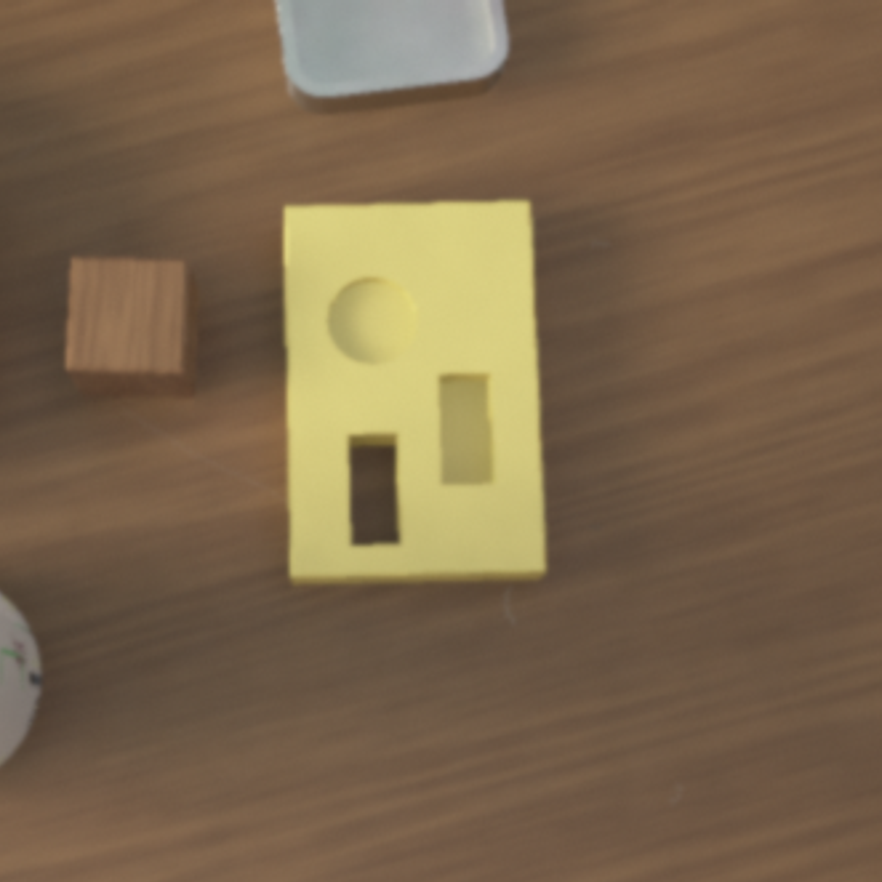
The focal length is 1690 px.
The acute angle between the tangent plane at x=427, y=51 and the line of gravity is 90°.
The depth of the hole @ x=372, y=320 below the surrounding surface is 0.4 centimetres.
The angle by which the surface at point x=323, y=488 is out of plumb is 90°.
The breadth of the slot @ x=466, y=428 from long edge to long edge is 1.3 centimetres.
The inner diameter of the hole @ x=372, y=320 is 2.2 centimetres.
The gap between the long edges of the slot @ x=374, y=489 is 1.2 centimetres.
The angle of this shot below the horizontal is 78°.
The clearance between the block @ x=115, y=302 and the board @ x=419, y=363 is 2.3 centimetres.
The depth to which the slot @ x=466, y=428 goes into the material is 0.8 centimetres.
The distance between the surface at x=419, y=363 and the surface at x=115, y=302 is 7.5 centimetres.
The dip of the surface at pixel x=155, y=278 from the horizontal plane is 0°.
